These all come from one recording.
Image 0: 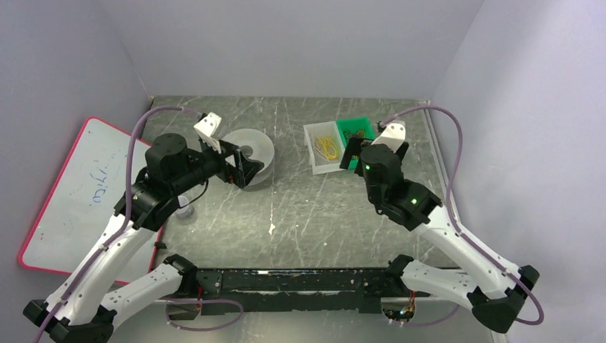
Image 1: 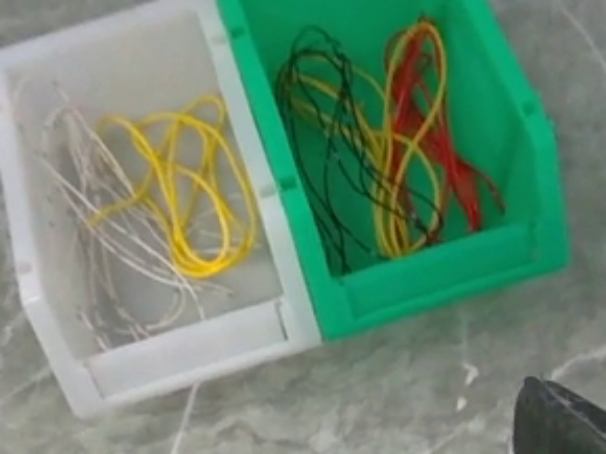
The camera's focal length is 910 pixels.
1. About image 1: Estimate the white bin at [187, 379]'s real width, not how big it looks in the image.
Approx. 4.7 in
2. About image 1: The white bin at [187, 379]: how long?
Approx. 7.3 in
